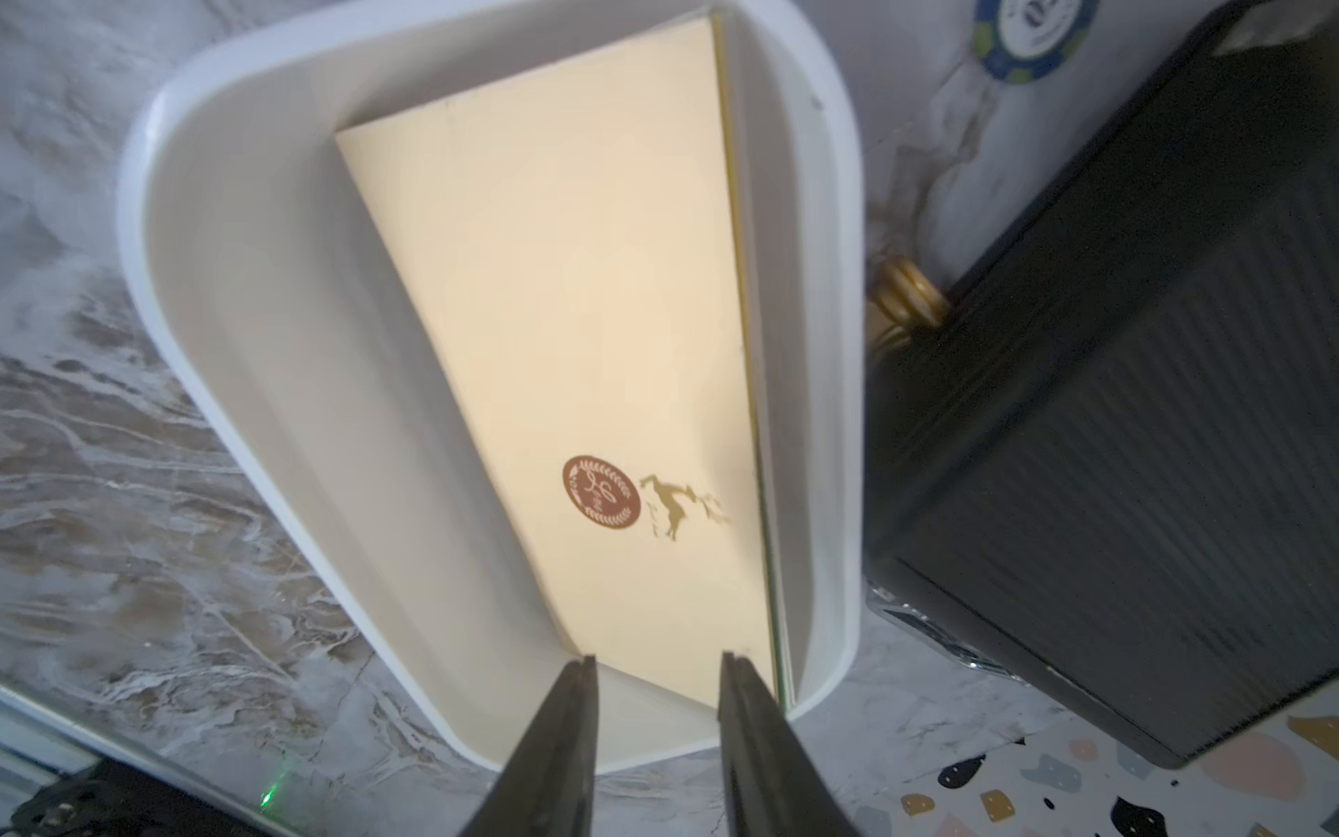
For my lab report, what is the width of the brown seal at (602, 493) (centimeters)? I'd estimate 3.0 centimeters.
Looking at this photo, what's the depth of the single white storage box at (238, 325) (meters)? The depth is 0.117 meters.
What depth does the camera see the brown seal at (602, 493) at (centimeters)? It's about 15.9 centimeters away.
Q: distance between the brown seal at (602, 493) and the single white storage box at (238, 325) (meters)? Somewhere around 0.106 meters.
